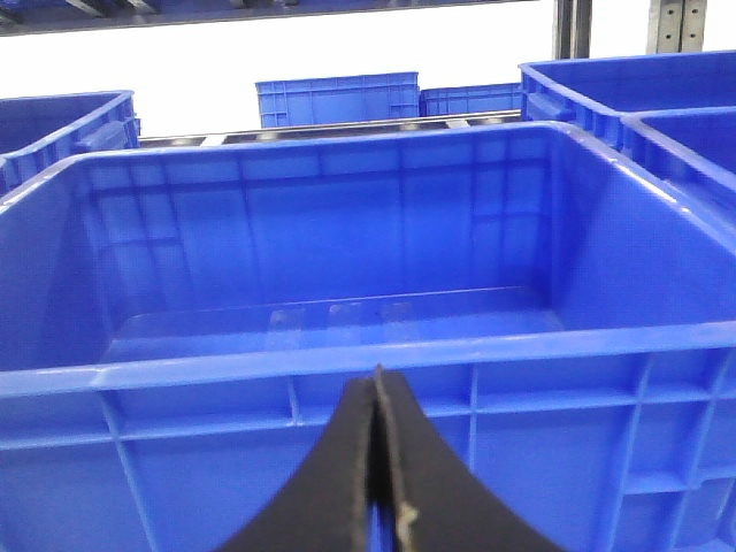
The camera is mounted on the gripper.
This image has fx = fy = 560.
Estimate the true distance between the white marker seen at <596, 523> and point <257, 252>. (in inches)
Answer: no white marker visible
Give a pixel on any box, and its distance along the optical axis in inches.
Answer: <289, 373>, 8.0 in
